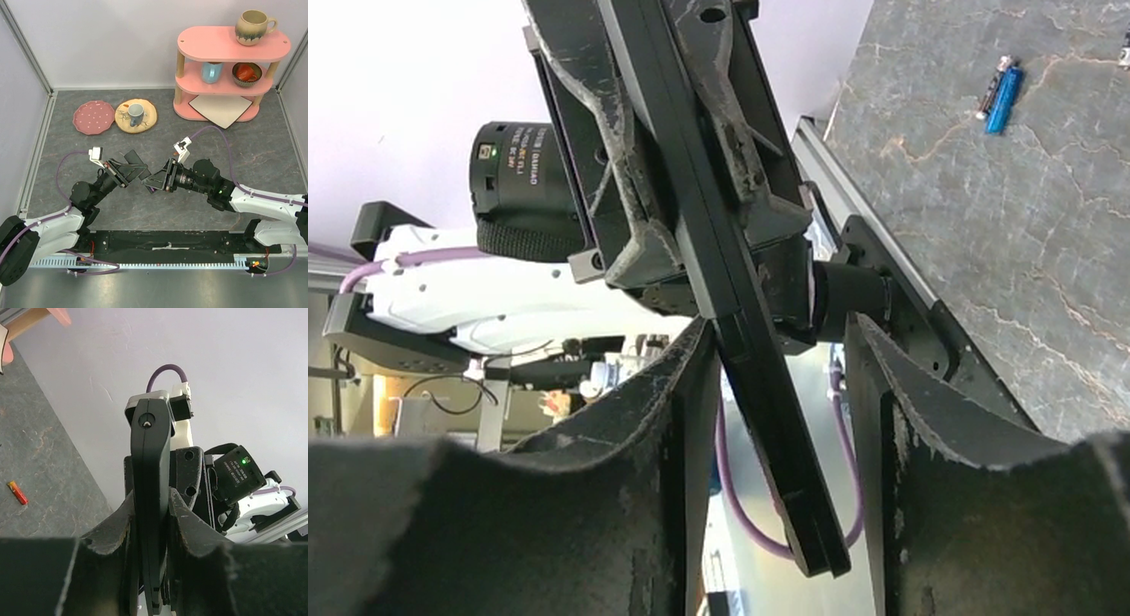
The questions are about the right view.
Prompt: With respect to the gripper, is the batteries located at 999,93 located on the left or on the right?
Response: right

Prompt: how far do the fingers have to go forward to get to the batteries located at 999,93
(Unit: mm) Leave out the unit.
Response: 237

